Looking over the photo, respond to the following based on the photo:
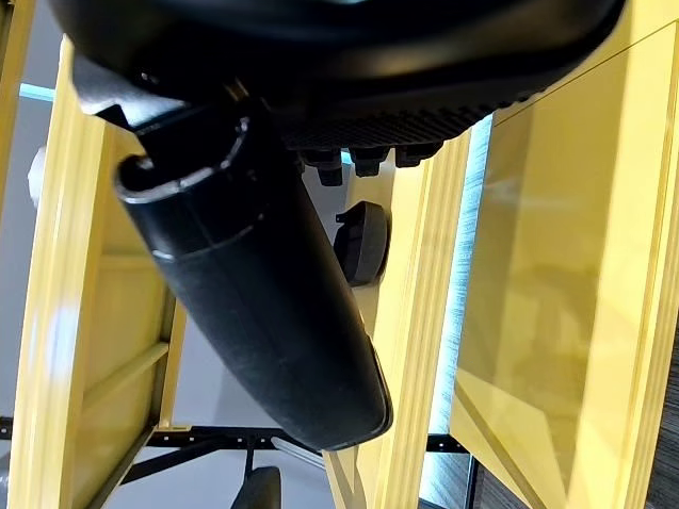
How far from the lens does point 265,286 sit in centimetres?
6.2

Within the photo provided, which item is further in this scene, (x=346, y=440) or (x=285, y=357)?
(x=346, y=440)

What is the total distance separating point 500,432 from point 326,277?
847 millimetres

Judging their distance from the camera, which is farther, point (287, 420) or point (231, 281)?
point (287, 420)

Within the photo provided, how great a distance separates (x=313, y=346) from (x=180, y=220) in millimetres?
38

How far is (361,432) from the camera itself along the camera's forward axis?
0.308 ft

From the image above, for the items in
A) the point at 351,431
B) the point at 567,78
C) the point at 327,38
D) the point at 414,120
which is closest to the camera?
the point at 327,38

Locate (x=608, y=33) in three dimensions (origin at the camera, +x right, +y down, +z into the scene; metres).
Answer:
(0.040, -0.033, 0.048)

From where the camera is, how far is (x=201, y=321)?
0.218 feet

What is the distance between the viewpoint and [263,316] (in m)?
0.065

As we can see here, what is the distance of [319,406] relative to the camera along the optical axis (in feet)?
0.266

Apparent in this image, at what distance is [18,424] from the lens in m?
0.301

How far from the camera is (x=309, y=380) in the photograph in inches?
2.99

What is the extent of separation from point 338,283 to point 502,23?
53mm

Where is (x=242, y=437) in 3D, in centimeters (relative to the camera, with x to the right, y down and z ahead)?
(-26.9, 50.6, 87.9)

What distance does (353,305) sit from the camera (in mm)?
81

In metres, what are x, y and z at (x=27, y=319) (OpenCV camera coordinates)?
(-0.296, 0.062, 0.301)

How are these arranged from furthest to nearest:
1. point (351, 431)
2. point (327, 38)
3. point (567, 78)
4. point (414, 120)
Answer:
point (567, 78)
point (351, 431)
point (414, 120)
point (327, 38)

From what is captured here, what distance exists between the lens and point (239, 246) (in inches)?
2.24

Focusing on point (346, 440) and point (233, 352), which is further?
point (346, 440)

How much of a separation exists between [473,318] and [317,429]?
0.880 metres
